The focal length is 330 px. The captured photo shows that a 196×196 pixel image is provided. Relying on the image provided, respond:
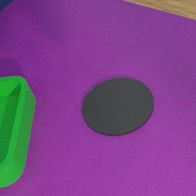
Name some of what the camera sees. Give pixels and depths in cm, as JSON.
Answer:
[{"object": "coaster", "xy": [118, 106], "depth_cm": 40.3}]

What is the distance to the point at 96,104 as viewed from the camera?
16.22 inches

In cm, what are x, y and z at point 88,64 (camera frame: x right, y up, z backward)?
(-1.3, 4.7, -46.9)

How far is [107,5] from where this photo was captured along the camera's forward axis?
1.805ft

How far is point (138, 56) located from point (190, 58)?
6.9cm

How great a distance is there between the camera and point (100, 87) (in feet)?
1.408

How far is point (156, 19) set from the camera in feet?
1.643

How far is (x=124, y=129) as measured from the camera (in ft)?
1.243

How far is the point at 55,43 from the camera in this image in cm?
51.5

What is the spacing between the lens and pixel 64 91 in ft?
1.459

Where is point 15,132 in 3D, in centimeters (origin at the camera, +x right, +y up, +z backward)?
(-9.4, -3.9, -37.5)

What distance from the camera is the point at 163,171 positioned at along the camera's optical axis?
13.34 inches
